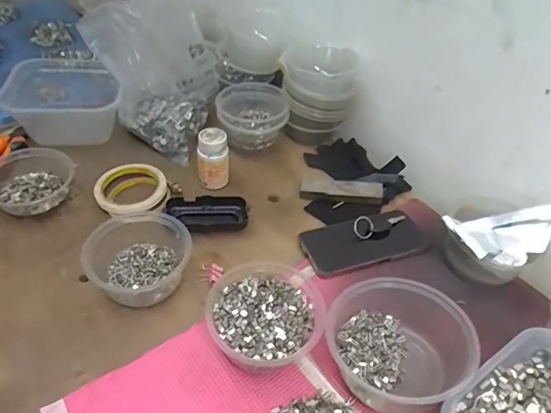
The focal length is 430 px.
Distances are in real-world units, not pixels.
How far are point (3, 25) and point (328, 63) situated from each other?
86.9cm

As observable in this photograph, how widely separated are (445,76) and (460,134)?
82 millimetres

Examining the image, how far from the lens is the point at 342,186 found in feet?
2.100

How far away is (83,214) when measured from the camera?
1.900 feet

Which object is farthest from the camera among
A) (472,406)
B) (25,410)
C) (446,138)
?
(446,138)

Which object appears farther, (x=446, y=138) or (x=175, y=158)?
(x=175, y=158)

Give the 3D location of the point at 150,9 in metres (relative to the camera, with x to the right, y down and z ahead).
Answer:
(-0.182, -0.286, 0.627)

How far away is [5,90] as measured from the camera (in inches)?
27.52

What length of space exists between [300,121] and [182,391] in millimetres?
441

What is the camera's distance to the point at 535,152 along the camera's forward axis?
20.71 inches

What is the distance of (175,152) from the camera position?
26.78 inches

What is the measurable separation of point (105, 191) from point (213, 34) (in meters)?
0.506

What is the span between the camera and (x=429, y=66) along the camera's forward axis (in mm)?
599

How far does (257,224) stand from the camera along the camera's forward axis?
587 millimetres

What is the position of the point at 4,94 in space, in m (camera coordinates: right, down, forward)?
(-0.440, -0.182, 0.703)

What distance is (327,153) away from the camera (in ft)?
2.365

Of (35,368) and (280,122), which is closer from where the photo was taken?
(35,368)

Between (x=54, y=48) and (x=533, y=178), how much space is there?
0.940 metres

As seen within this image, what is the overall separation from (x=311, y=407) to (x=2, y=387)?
0.986 feet

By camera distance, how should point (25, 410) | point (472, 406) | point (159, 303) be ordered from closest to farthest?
point (472, 406), point (25, 410), point (159, 303)

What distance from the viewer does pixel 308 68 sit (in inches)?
26.87

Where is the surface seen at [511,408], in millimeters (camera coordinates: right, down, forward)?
(209, 179, 383)

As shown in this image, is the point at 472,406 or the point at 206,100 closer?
the point at 472,406
